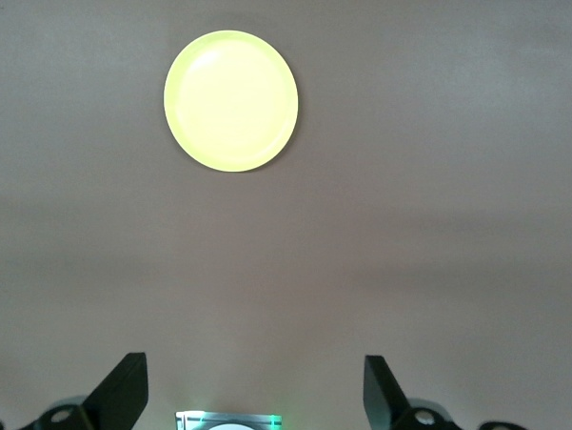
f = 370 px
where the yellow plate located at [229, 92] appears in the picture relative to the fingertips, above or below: above
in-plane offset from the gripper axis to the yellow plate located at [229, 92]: 2.4in left and 8.3in up
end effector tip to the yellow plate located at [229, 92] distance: 17.2in
